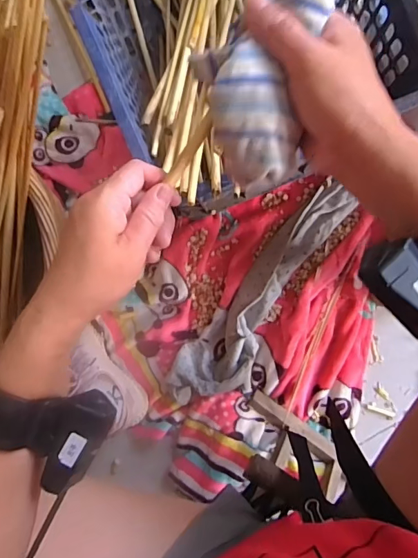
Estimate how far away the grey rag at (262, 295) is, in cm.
75.8
